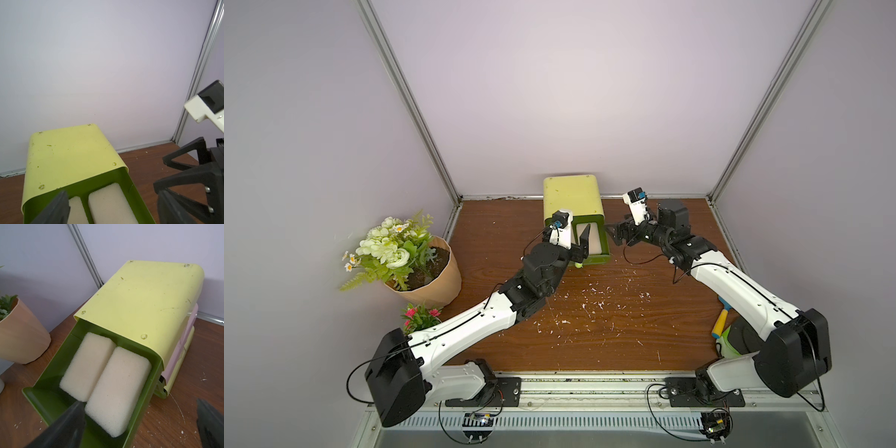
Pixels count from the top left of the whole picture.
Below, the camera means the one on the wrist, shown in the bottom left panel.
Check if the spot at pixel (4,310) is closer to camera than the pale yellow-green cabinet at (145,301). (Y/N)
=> N
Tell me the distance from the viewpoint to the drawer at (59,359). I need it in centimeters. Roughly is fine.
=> 28 cm
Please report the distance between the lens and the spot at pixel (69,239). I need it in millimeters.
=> 633 mm
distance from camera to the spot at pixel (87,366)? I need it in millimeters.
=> 252 mm
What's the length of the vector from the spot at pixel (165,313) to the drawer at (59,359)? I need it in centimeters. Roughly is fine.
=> 22 cm
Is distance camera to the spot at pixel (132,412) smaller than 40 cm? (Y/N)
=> Y
